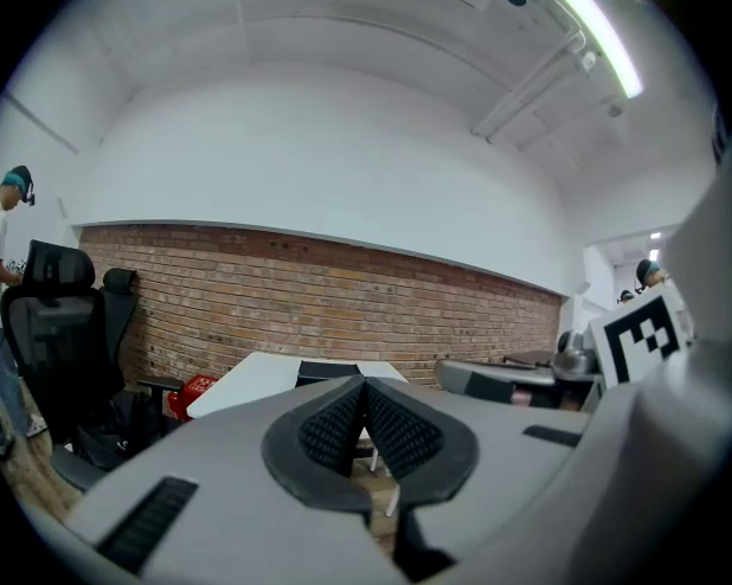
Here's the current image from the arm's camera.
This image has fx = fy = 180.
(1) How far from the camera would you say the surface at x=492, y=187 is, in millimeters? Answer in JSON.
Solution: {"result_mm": 1231}
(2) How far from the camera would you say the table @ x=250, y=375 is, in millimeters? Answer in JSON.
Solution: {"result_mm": 611}
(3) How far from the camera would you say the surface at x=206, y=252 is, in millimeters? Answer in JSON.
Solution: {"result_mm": 827}
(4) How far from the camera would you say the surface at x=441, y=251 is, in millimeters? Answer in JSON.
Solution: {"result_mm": 1043}
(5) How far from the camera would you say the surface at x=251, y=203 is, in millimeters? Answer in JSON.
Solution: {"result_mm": 777}
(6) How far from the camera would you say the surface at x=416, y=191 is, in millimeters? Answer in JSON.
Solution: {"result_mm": 1019}
